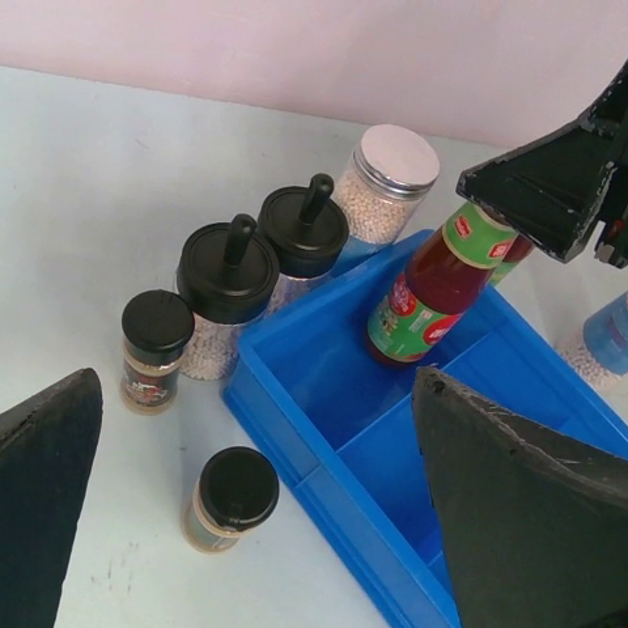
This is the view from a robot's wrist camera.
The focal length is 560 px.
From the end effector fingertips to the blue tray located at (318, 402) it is 28.6 cm.
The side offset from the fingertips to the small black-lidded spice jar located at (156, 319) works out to 5.8 cm to the left.
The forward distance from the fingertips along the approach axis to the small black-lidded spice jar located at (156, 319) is 12.0 cm.
